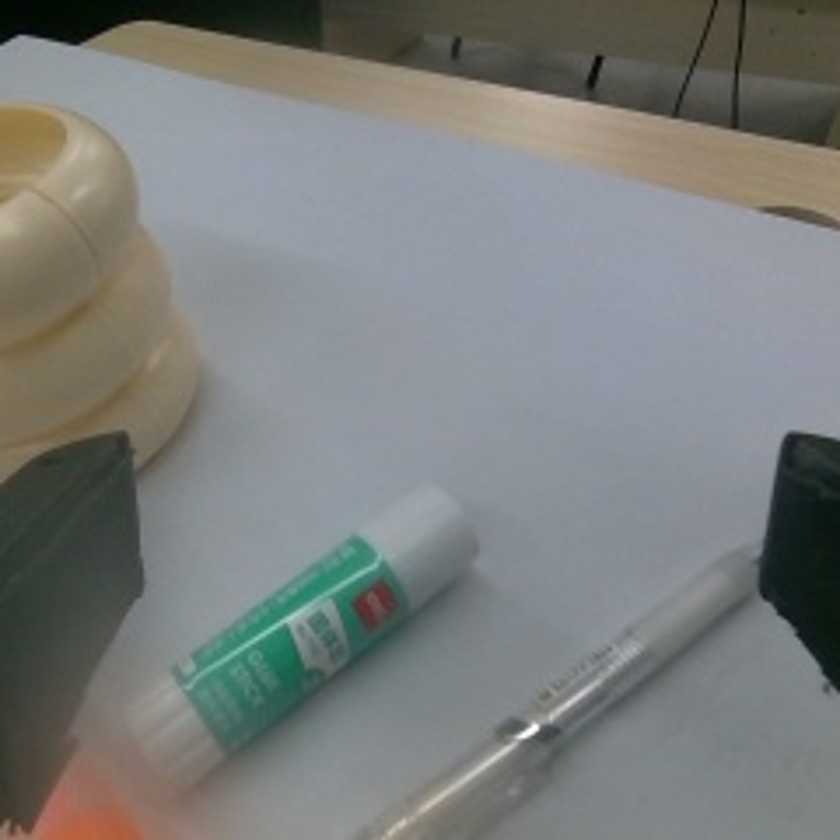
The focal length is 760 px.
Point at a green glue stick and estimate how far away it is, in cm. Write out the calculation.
Location: (264, 663)
Endpoints: (140, 757), (462, 516)
Size in the image = √((462 − 140)² + (757 − 516)²) = 402 px
Actual size ≈ 9.5 cm
Depth = focal length × actual size / size in the image = 760 × 9.5 / 402 = 18.0 cm
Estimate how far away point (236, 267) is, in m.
0.329
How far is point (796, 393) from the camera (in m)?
0.245
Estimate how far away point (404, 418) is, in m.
0.257
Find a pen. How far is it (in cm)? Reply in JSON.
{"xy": [456, 806], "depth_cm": 17.3}
